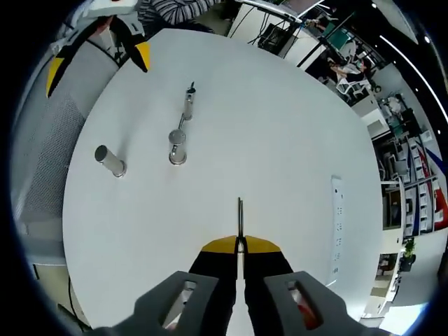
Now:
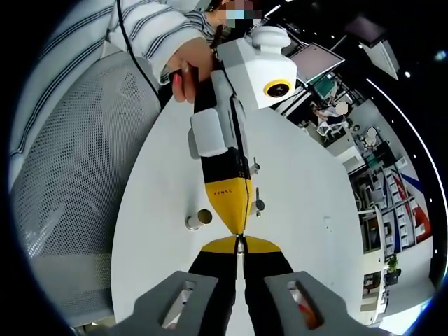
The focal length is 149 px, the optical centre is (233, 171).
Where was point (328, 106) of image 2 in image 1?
[347, 63]
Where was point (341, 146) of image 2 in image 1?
[364, 108]
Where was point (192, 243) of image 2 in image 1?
[116, 191]
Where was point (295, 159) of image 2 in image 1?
[289, 96]
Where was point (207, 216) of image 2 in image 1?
[102, 152]
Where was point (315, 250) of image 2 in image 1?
[312, 220]
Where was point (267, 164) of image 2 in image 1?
[238, 97]
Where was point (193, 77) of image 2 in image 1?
out of view
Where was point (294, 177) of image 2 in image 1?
[284, 116]
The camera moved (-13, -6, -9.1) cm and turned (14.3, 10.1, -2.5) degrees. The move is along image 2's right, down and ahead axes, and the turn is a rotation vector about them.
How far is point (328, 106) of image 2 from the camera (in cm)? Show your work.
Same point in image 1: (347, 63)
Lens distortion: too large to triangulate
Depth by eye ≈ 190.1 cm
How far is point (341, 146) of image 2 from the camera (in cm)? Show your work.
Same point in image 1: (364, 108)
Lens distortion: too large to triangulate
Depth by eye ≈ 275.5 cm
